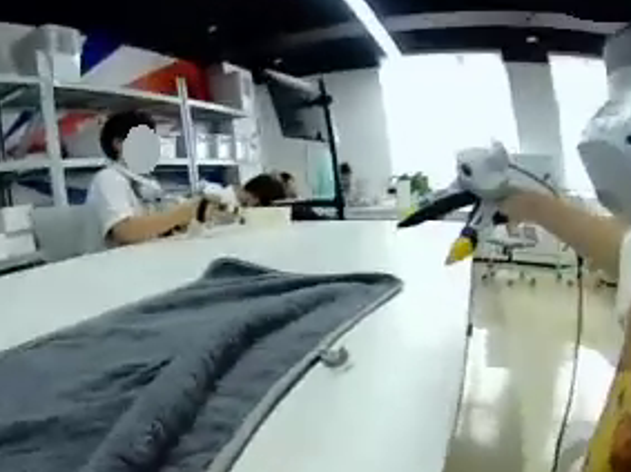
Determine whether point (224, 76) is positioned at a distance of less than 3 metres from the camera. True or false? False.
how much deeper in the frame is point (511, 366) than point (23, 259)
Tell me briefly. Point (511, 366) is 0.39 metres farther back.
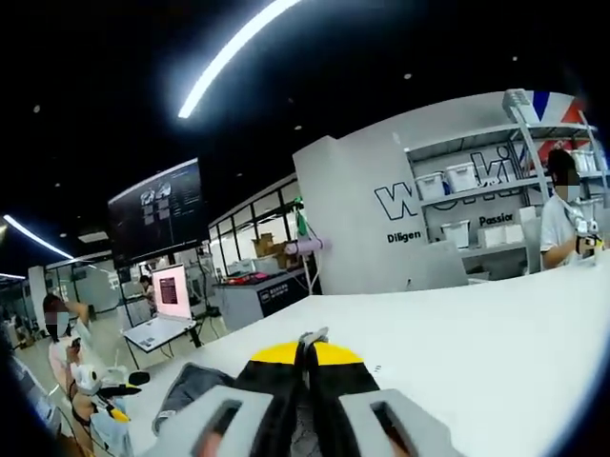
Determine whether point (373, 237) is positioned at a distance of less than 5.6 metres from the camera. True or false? True.
